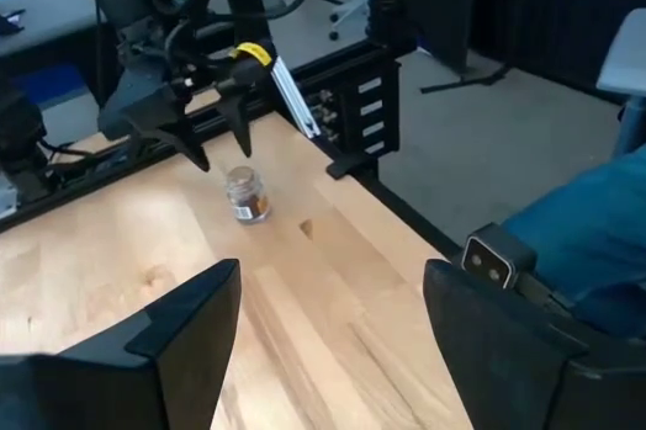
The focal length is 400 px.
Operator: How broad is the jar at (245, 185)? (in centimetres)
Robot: Approximately 3.9 centimetres.
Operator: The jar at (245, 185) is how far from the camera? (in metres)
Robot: Approximately 0.429 metres.
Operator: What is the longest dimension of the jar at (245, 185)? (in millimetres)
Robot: Approximately 64 millimetres.
